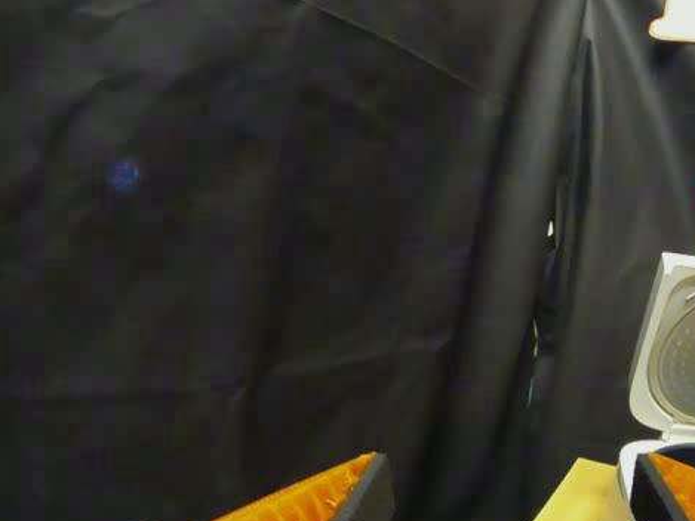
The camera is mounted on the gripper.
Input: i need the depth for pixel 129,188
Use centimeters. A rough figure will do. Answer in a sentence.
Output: Pixel 129,188 is at a depth of 31 centimeters.
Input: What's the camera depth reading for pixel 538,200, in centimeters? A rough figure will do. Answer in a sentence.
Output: The camera's distance to pixel 538,200 comes out to 78 centimeters.
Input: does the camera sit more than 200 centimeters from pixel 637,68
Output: No
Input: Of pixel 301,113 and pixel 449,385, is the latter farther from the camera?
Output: Yes
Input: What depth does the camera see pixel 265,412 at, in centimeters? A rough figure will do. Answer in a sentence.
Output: From where the picture was taken, pixel 265,412 is about 44 centimeters away.
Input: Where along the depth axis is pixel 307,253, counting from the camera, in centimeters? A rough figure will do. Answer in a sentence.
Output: The range from the camera to pixel 307,253 is 45 centimeters.
